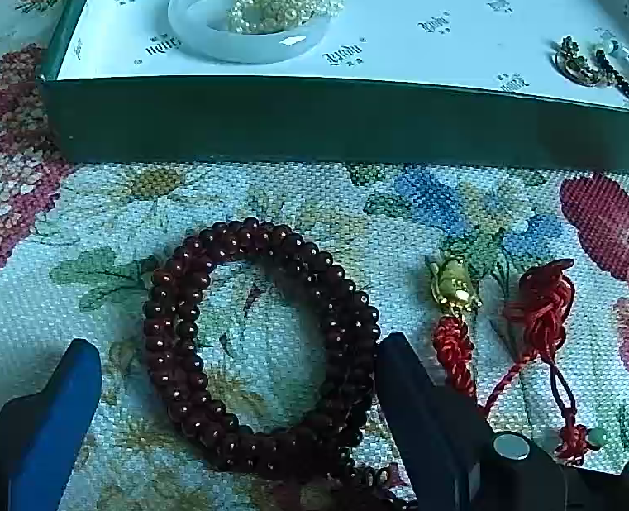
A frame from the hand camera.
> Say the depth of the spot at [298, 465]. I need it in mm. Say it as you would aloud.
one hundred eleven millimetres
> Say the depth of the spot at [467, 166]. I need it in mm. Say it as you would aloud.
one hundred seventy-five millimetres
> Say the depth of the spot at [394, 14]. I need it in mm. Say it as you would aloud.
two hundred twenty-two millimetres
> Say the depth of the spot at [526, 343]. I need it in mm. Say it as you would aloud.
one hundred thirty-four millimetres
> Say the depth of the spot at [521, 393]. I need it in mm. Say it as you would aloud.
one hundred thirty-two millimetres
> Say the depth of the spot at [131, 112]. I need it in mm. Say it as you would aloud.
one hundred thirty-four millimetres
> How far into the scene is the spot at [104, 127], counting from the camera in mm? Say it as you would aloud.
one hundred thirty-eight millimetres
